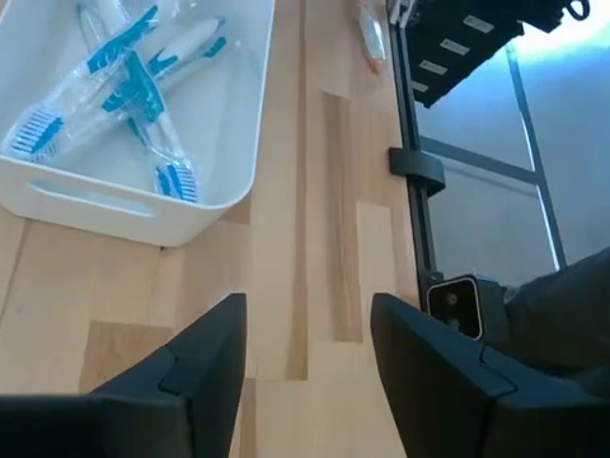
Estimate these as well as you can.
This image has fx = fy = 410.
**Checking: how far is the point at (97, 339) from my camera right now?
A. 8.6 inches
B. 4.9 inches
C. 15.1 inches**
A

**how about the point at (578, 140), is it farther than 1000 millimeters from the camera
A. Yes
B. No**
A

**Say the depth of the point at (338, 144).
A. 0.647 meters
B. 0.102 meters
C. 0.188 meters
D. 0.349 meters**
D

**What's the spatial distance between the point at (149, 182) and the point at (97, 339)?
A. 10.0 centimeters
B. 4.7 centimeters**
A

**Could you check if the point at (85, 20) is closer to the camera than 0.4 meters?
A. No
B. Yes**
B

